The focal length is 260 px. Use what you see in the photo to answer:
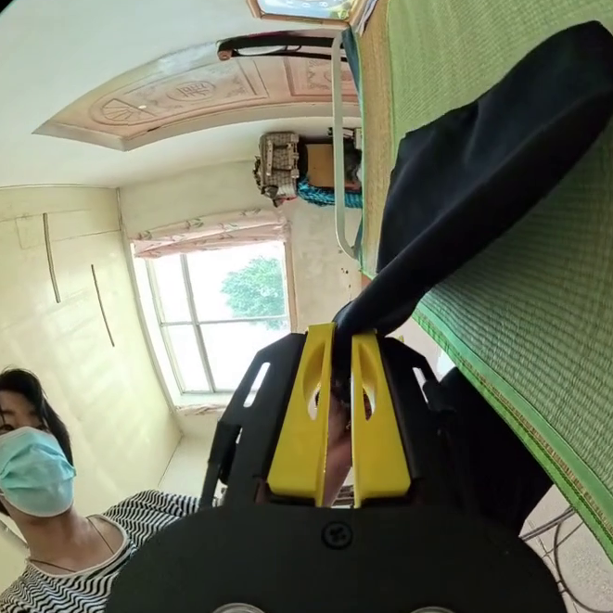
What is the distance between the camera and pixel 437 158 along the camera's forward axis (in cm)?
23.9

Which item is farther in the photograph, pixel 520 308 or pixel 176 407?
pixel 176 407

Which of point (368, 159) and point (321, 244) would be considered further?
point (321, 244)

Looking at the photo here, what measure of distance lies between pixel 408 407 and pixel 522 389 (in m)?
0.168

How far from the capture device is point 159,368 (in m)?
3.482

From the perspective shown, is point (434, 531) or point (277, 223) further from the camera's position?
point (277, 223)

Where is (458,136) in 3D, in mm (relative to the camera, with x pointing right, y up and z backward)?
(143, 173, -201)

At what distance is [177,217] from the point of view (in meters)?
2.846

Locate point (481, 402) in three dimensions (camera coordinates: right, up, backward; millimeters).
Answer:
(194, -105, -235)

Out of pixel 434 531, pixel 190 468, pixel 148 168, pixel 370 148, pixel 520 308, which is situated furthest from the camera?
pixel 190 468

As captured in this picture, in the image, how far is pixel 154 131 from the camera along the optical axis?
5.400ft

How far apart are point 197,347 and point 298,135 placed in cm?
299.1

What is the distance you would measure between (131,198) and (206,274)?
55.82 inches

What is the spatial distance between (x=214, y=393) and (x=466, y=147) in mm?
4232

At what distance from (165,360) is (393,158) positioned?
13.142 feet

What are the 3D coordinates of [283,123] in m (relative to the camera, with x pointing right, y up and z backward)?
(-0.203, 1.341, -1.683)

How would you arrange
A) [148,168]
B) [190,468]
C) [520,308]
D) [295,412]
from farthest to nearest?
1. [190,468]
2. [148,168]
3. [520,308]
4. [295,412]

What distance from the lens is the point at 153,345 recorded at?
3.381 m

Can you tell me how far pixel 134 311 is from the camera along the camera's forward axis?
10.486 ft

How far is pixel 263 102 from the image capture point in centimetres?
147.8

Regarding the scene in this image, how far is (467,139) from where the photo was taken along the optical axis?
0.619 ft

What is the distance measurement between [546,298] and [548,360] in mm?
46

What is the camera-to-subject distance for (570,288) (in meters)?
0.113
